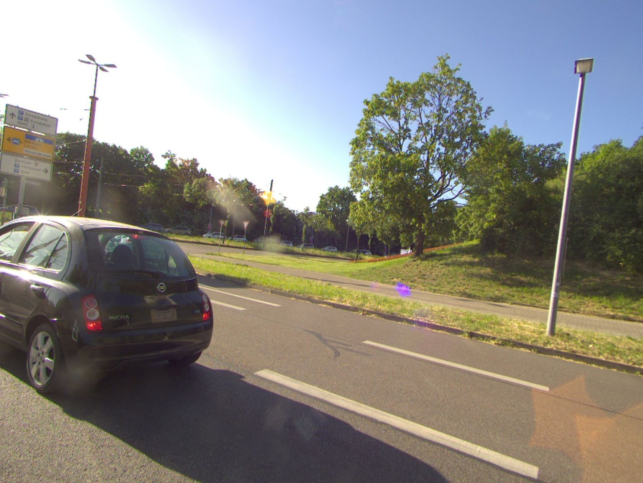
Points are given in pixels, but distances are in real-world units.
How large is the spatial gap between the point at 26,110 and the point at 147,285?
22.1 metres

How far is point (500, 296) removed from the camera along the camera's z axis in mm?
16097

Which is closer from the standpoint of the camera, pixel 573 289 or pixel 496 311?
pixel 496 311

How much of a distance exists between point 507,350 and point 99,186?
67870 millimetres

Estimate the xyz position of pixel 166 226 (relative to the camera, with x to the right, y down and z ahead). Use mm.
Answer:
(-28454, -2740, 73016)

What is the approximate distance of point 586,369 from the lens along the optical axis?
24.3 feet

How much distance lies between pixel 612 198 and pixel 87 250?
22494 millimetres

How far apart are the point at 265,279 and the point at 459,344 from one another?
8262 mm

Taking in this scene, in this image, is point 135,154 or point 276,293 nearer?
point 276,293

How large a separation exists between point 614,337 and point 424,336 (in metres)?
5.04

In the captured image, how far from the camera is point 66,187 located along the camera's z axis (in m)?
62.4

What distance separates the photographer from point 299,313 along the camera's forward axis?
9.50m

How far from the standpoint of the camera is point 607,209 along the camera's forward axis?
760 inches

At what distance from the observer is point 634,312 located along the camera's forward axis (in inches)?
541

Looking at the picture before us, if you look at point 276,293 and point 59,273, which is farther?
point 276,293

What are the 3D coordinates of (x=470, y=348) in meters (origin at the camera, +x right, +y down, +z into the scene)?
(3.01, 2.07, 7.97)

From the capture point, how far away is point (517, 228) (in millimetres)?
20859

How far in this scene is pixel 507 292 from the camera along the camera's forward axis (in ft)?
54.2

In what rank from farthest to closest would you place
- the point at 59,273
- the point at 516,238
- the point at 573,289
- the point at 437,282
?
the point at 516,238
the point at 437,282
the point at 573,289
the point at 59,273

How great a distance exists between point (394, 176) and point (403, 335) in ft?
41.4

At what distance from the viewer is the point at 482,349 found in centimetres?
801

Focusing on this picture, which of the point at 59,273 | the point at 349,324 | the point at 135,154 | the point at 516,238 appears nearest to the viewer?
the point at 59,273

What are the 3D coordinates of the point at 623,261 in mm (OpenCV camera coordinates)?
(12944, 839, 17081)
